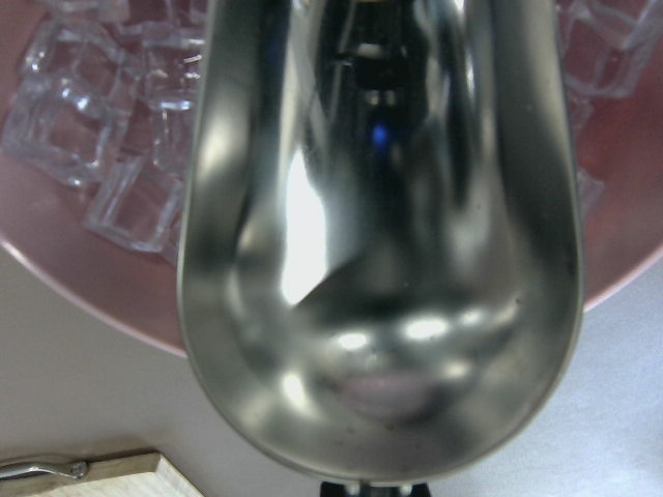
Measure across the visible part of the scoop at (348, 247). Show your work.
Real size ≈ 10.0 cm
Edge pixels: (182, 247), (580, 247)
Size in pixels = 580 - 182 = 398 px
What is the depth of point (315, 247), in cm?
13.7
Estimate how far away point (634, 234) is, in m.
0.14
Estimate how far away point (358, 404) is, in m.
0.13
